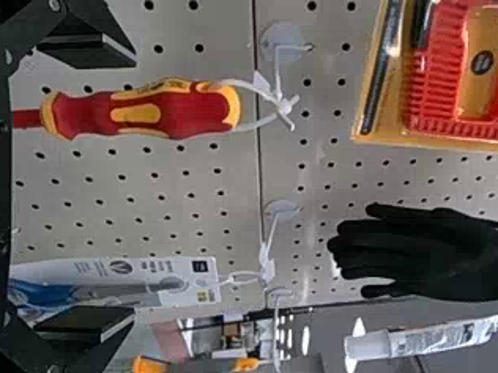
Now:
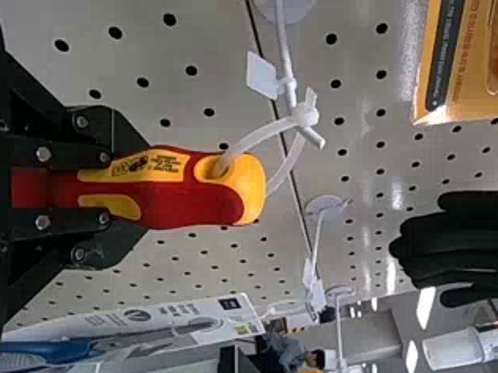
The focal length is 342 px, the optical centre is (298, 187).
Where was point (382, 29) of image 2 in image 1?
[341, 82]
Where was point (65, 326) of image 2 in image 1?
[54, 269]
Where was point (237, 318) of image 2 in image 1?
[201, 283]
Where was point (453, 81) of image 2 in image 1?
[376, 121]
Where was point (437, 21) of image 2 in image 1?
[369, 83]
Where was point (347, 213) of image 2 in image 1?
[298, 218]
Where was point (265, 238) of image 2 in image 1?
[228, 231]
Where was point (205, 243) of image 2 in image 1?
[176, 227]
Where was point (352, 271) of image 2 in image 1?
[294, 274]
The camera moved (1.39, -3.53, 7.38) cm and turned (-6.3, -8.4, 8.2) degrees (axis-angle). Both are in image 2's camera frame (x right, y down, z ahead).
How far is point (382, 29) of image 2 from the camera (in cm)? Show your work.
Same point in image 1: (341, 82)
Lens distortion: small
Corrected for the turn = (341, 82) rotated by (6.3, 8.4, -8.2) degrees = (377, 26)
Parallax in x = 377 − 382 = -5 px, too small to triangulate
Depth by eye ≈ 19.7 cm
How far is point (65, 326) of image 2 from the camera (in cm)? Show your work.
Same point in image 1: (54, 269)
Lens distortion: small
Corrected for the turn = (54, 269) rotated by (6.3, 8.4, -8.2) degrees = (137, 252)
Parallax in y = 252 − 326 = -74 px
Pixels from centre = 252 − 187 = 65 px
Depth = (focal length × move down − pixels from centre × move ahead) / parallax = (342 × (-3.53) − 65 × 7.38) / (-74) = (-1207.26 − 479.7) / (-74) = -1686.96 / (-74) = 22.8 cm
